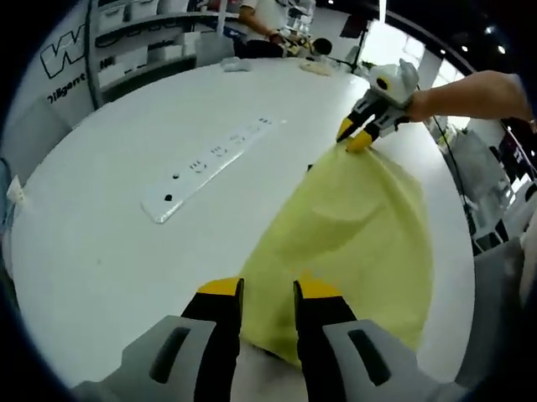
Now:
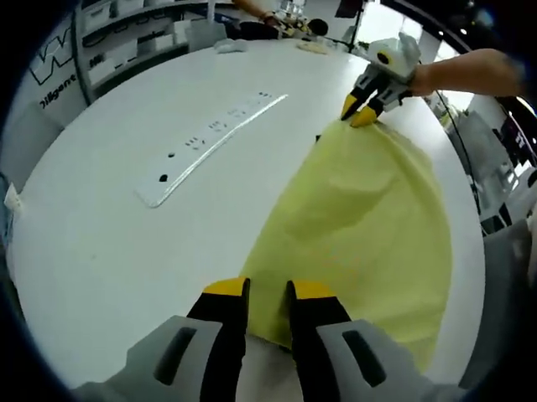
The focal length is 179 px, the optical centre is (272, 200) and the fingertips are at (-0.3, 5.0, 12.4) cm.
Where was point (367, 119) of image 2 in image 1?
[362, 144]
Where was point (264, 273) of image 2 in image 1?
[253, 289]
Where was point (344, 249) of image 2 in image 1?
[327, 271]
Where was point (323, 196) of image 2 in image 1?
[311, 222]
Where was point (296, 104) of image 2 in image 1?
[295, 128]
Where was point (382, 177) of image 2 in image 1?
[369, 204]
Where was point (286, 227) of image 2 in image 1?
[275, 250]
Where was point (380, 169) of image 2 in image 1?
[368, 196]
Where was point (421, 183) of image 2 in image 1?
[407, 210]
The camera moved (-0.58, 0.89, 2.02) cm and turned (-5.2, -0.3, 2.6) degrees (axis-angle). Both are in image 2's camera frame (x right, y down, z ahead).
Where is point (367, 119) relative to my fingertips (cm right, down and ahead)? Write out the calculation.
Match in image 1: (362, 144)
Lens distortion: too large to triangulate
Estimated depth ≈ 23.2 cm
Right of the camera ≈ 15.2 cm
Down from the camera ≈ -12.9 cm
From the fingertips = (right, down, depth) - fingertips = (15.2, -12.9, 23.2) - (-0.3, 5.0, 12.4) = (15.5, -17.9, 10.8) cm
Between the fingers? no
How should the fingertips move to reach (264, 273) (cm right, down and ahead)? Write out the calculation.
Match in image 1: (253, 289)
Lens distortion: small
Without the rotation = (253, 289) rotated by (5.2, 0.3, -2.6) degrees = (258, 270)
Parallax in x = 258 - 264 = -6 px, too small to triangulate
Estimated depth ≈ 12.5 cm
Right of the camera ≈ -0.5 cm
Down from the camera ≈ 5.4 cm
From the fingertips = (right, down, depth) - fingertips = (-0.5, 5.4, 12.5) - (-0.3, 5.0, 12.4) = (-0.2, 0.4, 0.1) cm
Between the fingers? yes
